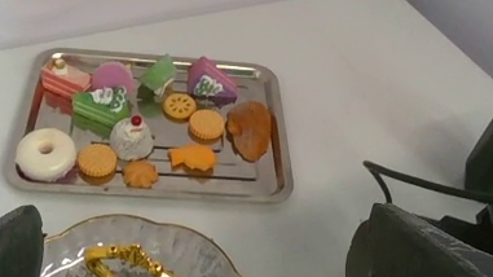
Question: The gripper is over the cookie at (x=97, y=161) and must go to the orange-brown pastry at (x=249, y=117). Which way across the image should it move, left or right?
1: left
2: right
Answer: 2: right

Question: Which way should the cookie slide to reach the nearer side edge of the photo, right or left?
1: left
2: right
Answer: 1: left

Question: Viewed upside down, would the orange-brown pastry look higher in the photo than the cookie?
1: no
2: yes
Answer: 1: no

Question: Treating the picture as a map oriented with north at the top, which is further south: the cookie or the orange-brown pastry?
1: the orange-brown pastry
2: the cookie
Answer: 2: the cookie

